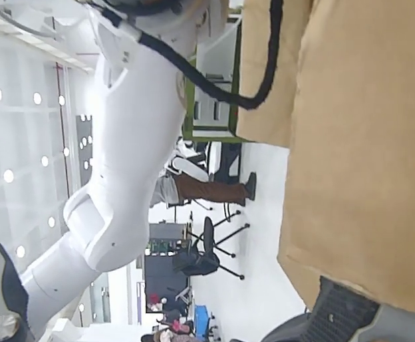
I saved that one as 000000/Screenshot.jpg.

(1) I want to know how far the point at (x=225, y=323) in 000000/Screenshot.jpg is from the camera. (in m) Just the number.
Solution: 3.65
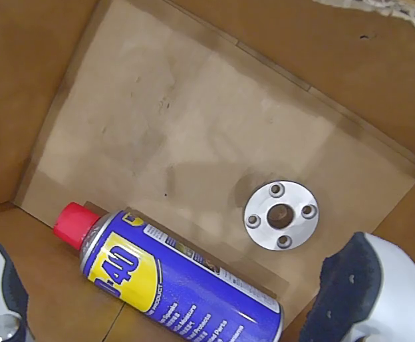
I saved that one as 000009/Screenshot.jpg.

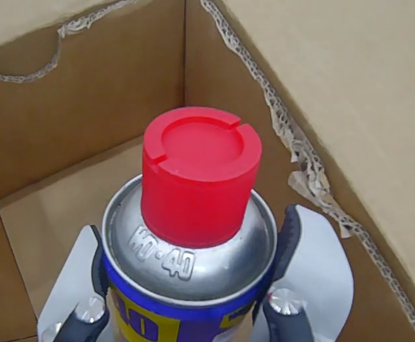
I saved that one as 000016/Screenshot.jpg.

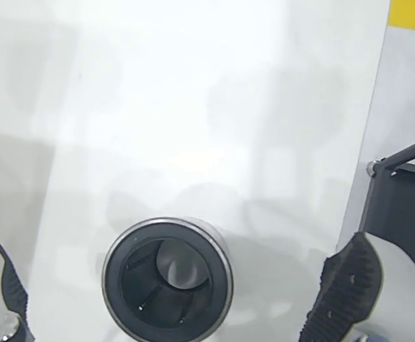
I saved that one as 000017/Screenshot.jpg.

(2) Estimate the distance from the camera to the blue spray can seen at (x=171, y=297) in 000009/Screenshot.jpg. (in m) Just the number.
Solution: 0.22
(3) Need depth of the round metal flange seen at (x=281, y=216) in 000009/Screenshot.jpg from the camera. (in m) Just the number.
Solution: 0.25
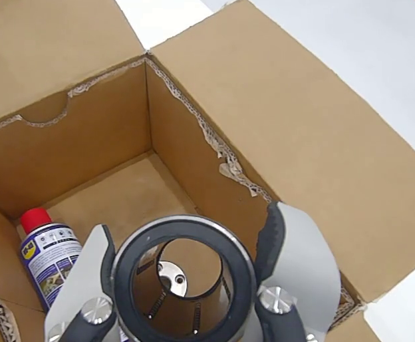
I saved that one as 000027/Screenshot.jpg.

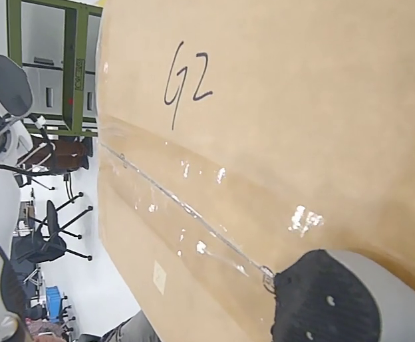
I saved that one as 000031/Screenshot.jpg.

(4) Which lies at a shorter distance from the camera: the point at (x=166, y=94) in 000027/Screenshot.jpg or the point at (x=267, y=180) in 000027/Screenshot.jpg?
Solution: point at (x=267, y=180) in 000027/Screenshot.jpg
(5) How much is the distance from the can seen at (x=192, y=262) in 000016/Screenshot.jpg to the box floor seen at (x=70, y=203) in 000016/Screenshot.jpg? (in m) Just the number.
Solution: 0.26
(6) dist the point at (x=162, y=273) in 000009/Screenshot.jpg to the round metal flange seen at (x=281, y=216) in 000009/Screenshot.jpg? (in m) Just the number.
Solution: 0.10
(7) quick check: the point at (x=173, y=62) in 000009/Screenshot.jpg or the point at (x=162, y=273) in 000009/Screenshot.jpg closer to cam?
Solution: point at (x=162, y=273) in 000009/Screenshot.jpg
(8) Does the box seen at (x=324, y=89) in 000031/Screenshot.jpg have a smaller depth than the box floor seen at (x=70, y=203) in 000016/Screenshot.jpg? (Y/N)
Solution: Y
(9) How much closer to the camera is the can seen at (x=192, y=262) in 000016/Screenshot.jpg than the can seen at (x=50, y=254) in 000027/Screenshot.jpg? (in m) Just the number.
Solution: 0.22
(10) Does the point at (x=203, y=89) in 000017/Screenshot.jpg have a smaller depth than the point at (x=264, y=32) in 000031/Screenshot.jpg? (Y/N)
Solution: N
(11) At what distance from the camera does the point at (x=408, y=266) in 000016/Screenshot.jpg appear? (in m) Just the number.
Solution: 0.15
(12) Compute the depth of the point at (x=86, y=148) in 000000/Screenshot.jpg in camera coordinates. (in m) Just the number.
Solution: 6.82
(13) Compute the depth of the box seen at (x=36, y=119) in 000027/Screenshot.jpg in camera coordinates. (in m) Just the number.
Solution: 0.31
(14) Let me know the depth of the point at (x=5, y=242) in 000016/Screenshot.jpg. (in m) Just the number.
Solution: 0.28
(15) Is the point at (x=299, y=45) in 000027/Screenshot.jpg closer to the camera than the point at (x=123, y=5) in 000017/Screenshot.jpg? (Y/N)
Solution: N
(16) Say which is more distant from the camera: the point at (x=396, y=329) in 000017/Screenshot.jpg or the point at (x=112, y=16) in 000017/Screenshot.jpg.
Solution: point at (x=112, y=16) in 000017/Screenshot.jpg
